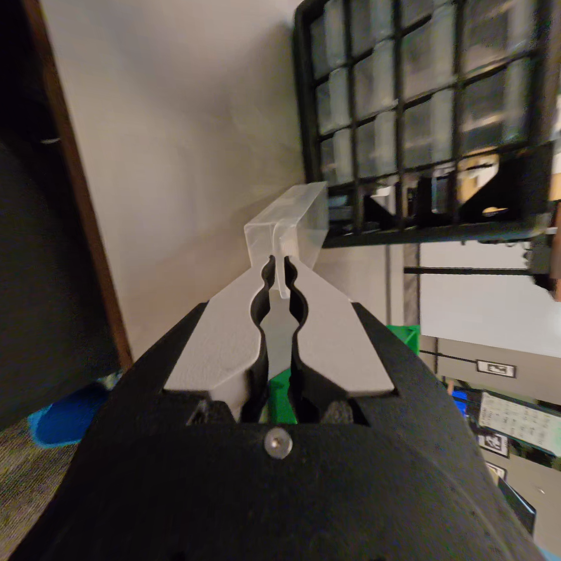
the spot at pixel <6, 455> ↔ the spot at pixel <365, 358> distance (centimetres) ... 92.8
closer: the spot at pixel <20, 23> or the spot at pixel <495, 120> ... spot at pixel <20, 23>
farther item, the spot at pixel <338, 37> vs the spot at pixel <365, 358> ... spot at pixel <338, 37>
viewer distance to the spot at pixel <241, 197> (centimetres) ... 22.4
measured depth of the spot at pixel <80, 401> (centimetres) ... 53.1
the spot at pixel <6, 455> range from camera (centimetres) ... 56.3
